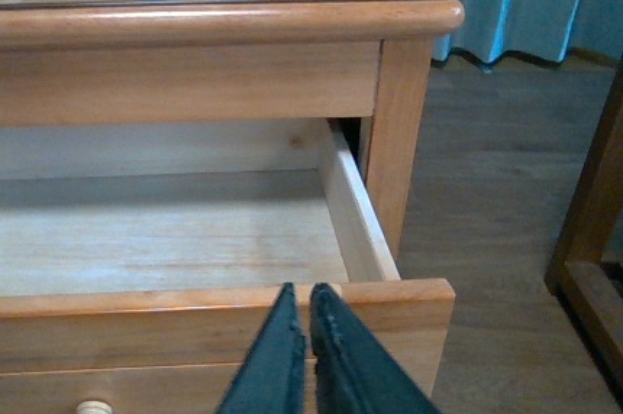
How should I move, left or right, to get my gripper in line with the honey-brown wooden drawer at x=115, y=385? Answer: Left!
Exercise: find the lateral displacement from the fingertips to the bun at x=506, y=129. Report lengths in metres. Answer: There isn't a bun in this view.
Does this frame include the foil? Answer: No
